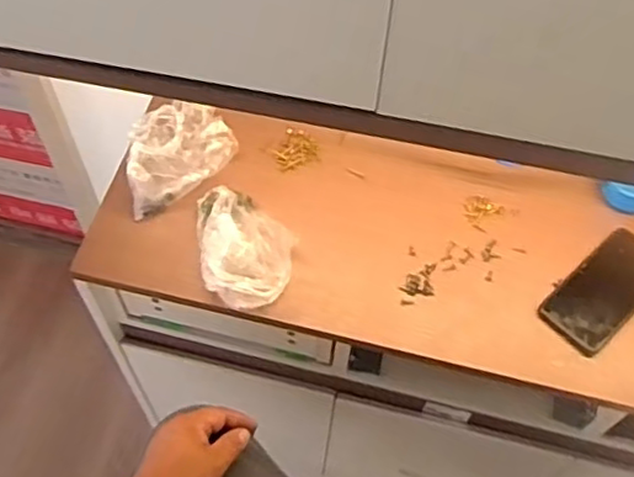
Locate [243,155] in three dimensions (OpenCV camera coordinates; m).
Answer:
(-0.100, -0.112, 0.955)

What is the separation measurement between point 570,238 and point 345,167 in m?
0.299

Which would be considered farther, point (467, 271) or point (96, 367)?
point (96, 367)

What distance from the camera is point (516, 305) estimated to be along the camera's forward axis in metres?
0.858

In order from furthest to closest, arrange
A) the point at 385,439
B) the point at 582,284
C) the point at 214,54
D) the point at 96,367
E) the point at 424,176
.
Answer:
the point at 96,367
the point at 385,439
the point at 424,176
the point at 582,284
the point at 214,54

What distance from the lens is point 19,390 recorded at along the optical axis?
2.153 meters

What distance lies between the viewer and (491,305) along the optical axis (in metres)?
0.860

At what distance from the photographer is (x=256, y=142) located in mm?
969

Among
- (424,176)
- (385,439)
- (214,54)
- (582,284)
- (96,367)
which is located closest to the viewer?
(214,54)

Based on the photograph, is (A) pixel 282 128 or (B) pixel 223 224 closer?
(B) pixel 223 224

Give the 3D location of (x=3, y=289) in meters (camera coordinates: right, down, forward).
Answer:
(-1.029, 0.166, 2.268)

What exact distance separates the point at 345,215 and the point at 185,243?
217 mm

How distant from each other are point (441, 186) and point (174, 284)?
375mm

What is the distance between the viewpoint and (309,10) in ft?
1.911

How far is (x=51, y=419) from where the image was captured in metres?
2.095

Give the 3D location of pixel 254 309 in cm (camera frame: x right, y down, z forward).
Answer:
(-7.7, 8.7, 86.7)

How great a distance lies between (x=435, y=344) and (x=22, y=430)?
169.8cm

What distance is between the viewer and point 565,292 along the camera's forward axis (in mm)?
864

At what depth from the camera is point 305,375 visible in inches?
40.46

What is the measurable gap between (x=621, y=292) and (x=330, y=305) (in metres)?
0.338

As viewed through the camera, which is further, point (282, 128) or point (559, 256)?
point (282, 128)

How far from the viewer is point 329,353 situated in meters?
0.961

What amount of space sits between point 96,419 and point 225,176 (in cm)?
136.2
